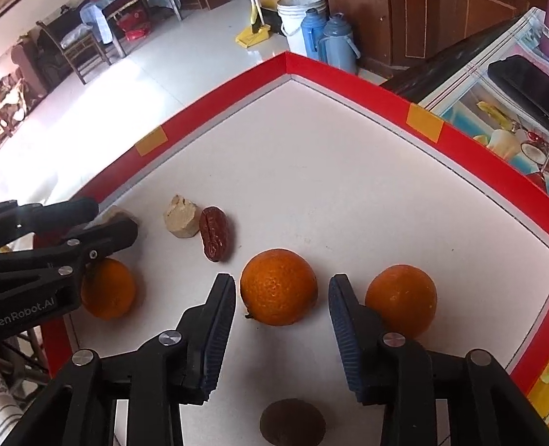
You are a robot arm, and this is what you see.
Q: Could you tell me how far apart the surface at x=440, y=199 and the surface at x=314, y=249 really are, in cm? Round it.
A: Somewhere around 8 cm.
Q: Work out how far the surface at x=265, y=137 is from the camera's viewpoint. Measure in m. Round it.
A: Somewhere near 0.21 m.
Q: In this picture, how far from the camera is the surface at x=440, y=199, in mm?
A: Roughly 150 mm from the viewpoint.
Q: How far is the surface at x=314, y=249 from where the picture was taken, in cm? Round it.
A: Maybe 15 cm.
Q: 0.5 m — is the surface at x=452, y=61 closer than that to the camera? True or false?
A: True.
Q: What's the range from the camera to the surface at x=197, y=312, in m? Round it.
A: It's 0.10 m away.
